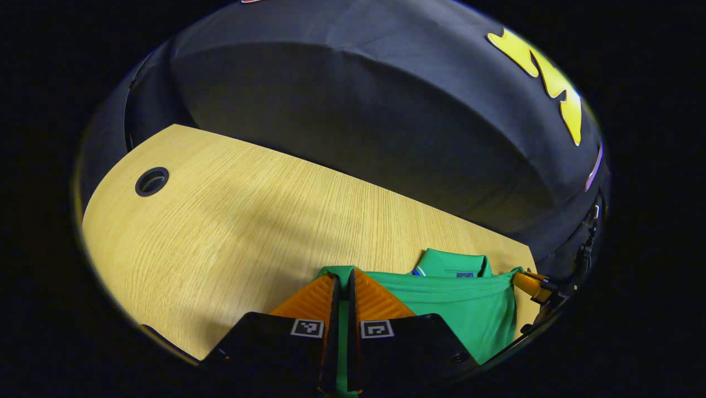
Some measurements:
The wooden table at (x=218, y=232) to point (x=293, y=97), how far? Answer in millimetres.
189 millimeters
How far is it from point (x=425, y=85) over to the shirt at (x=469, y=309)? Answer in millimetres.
302 millimeters
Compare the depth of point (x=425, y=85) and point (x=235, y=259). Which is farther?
point (x=425, y=85)
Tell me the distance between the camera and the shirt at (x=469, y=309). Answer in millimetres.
139 millimeters
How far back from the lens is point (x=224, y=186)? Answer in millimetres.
159 millimeters
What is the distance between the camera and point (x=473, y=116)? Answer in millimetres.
164 millimeters
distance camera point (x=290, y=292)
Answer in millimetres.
113 millimeters
